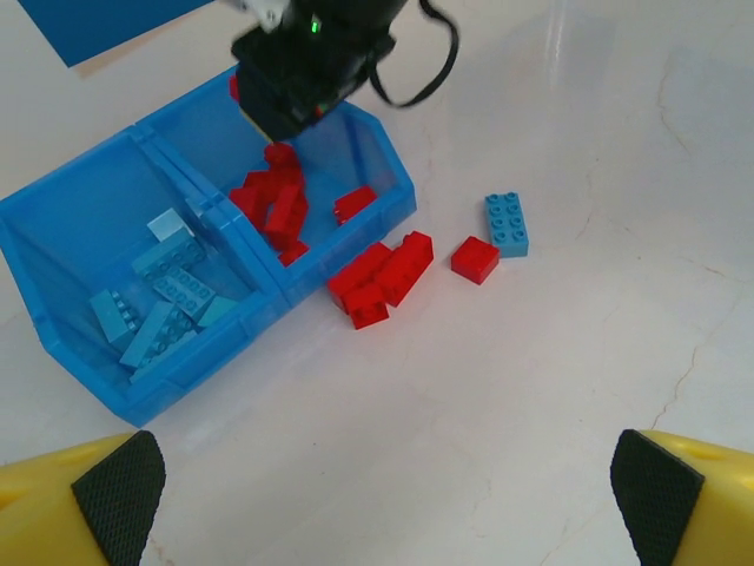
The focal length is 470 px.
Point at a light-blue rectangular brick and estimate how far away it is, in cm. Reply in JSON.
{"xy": [508, 223], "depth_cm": 42.2}
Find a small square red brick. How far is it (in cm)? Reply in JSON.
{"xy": [474, 258], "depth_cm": 40.3}
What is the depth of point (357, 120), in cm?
40.3
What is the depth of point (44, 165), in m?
0.568
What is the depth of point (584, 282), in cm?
39.4
